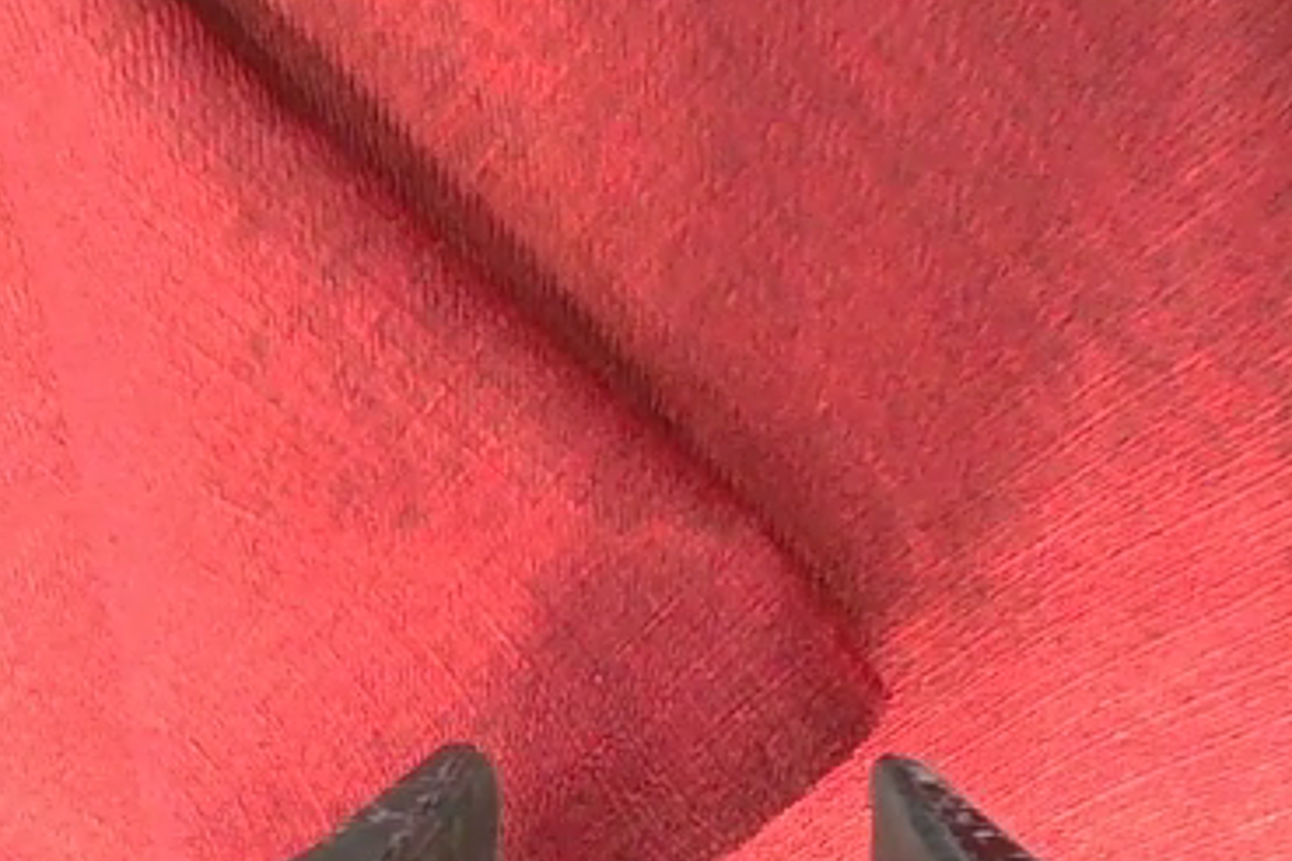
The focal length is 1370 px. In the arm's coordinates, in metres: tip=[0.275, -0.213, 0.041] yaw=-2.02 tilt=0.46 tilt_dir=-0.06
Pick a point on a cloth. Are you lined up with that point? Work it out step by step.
Cloth: at (695, 285)
Spot straight below the gripper: (698, 760)
Gap right in the picture ≈ -0.004 m
Gap up in the picture ≈ 0.049 m
Picture right, in the arm's axes = (cos(yaw), sin(yaw)) = (cos(-2.02), sin(-2.02)) = (-0.434, -0.901)
Picture up, in the arm's axes = (-sin(yaw), cos(yaw)) = (0.901, -0.434)
Move = gap right × picture right + gap up × picture up = -0.004 × (-0.434, -0.901) + 0.049 × (0.901, -0.434) = (0.046, -0.018) m
Target = tip + move = (0.275, -0.213) + (0.046, -0.018) = (0.321, -0.231) m
Length of the move = √(0.046² + (-0.018)²) = 0.049 m
Lined up (within 0.02 m)? 0.049 ≥ 0.02, so no
